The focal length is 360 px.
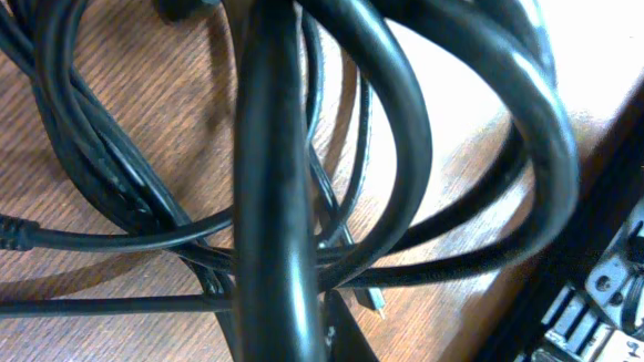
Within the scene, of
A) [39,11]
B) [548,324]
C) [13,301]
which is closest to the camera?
[39,11]

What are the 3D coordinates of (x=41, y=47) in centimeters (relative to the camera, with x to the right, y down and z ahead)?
(-7.9, -3.8, 10.0)

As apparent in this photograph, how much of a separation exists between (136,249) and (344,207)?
0.08 m

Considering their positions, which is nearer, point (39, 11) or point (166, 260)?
point (39, 11)

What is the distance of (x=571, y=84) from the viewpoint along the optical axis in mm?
205

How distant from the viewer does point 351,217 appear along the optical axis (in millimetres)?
164

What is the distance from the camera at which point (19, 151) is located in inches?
4.46

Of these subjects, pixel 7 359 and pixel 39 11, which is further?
pixel 7 359

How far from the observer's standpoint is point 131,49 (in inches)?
4.72

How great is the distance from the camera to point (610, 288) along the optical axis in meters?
0.20

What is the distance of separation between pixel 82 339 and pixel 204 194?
0.07 meters

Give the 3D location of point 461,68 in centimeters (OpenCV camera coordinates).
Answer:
(6.7, -5.4, 17.3)

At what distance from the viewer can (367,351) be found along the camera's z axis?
6.3 centimetres

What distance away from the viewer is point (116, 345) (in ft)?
0.45

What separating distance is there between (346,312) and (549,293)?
7.19 inches

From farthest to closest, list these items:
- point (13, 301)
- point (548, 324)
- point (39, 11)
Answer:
point (548, 324) → point (13, 301) → point (39, 11)

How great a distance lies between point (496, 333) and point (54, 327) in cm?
22.2

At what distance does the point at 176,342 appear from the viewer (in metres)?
0.14

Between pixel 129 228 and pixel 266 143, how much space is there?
98mm

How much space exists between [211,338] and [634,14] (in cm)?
29.3

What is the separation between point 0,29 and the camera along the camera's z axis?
0.10m

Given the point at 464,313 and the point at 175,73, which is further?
the point at 464,313

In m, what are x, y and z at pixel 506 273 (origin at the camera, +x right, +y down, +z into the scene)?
(0.109, 0.055, 0.212)
